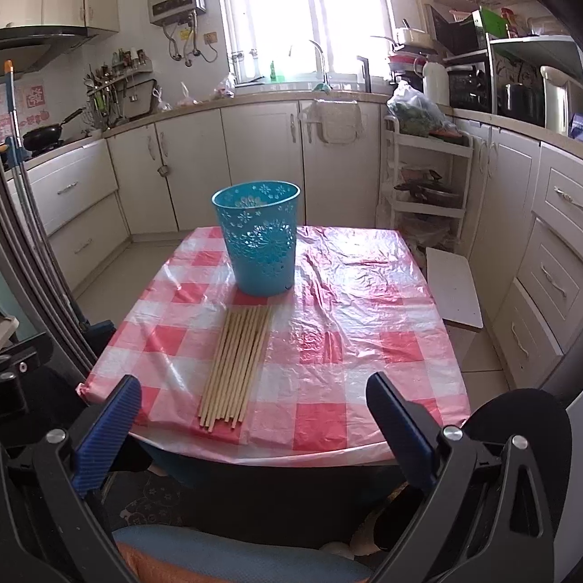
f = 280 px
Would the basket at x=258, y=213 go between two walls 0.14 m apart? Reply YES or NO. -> YES
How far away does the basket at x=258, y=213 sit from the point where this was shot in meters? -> about 0.342 m
